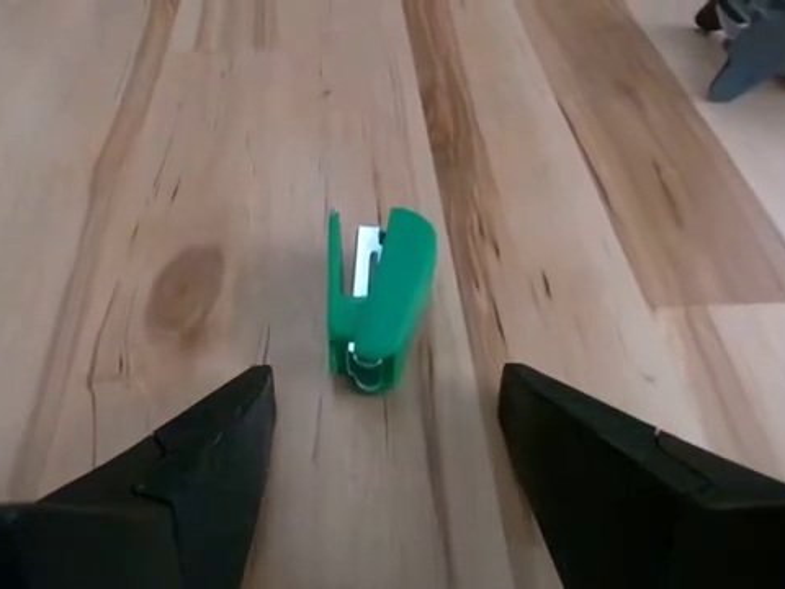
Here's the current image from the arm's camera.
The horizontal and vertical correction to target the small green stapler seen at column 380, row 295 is 0 centimeters left and 2 centimeters up.
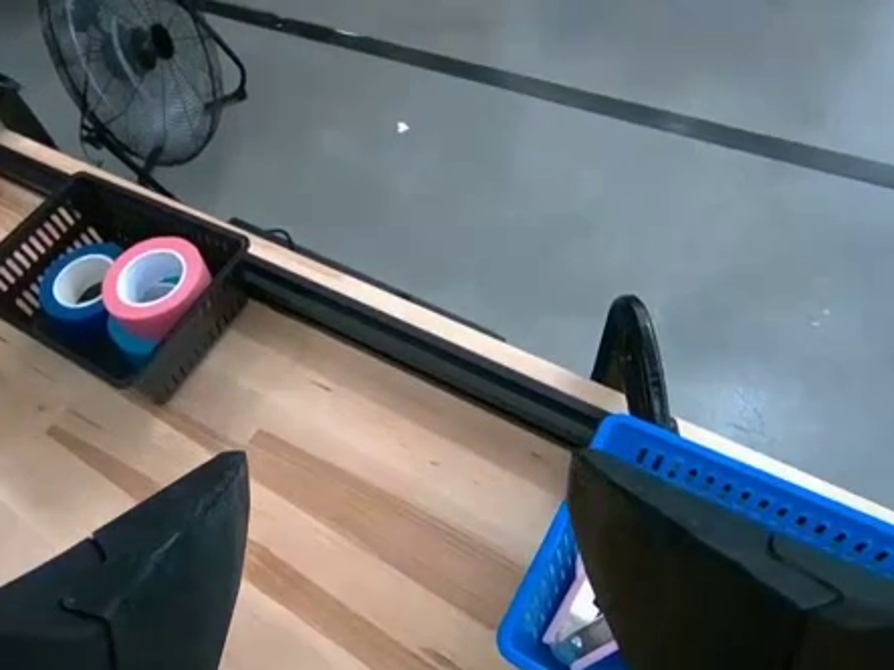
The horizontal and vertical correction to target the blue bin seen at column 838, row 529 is 18 centimeters right and 9 centimeters down.
